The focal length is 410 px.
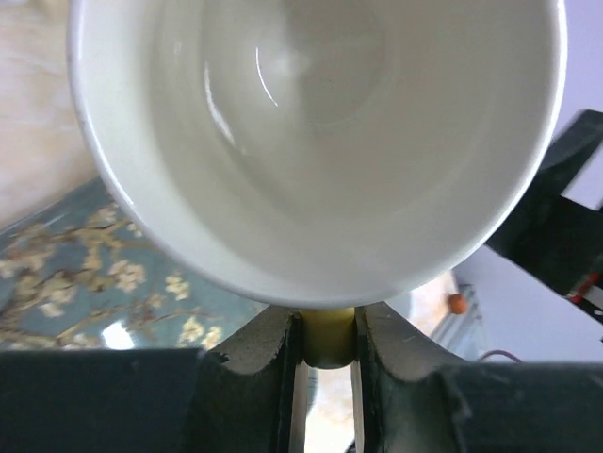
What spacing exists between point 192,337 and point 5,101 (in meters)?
0.223

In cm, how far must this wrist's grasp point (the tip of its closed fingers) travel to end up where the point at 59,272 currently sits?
23.1

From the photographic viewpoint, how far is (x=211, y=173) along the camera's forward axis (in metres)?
0.091

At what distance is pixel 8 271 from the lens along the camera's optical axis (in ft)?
0.899

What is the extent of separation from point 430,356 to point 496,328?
0.884 m

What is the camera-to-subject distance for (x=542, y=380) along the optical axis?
0.031 m

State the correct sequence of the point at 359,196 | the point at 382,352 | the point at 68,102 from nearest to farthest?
the point at 382,352
the point at 359,196
the point at 68,102

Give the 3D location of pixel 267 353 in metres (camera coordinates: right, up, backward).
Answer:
(-0.006, -0.023, -0.076)

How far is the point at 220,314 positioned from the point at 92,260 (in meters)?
0.121

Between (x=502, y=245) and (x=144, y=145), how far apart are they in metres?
0.209

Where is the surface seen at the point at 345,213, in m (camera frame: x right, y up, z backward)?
(0.011, 0.003, -0.099)

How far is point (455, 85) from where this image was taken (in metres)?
0.094

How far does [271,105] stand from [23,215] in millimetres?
256

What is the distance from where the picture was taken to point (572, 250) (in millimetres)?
212

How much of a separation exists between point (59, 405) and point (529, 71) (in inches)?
3.58

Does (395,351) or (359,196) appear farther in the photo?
(359,196)

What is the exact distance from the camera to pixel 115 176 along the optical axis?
77mm

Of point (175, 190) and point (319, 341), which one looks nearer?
point (175, 190)

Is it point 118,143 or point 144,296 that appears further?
point 144,296

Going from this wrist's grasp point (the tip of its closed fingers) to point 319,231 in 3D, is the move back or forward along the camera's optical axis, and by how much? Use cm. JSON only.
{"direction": "back", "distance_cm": 5.4}

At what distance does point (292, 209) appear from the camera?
9.7 cm

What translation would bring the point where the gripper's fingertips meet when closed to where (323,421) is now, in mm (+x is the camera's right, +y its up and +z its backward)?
(16, -207, -323)

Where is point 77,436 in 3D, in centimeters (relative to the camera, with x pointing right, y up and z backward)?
(-1.7, -1.6, -3.1)

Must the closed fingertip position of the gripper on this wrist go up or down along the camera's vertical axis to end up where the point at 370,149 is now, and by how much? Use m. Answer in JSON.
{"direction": "up", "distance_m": 0.040}

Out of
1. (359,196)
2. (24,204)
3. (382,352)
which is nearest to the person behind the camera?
(382,352)

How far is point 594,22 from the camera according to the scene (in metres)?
0.579

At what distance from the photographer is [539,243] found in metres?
0.228
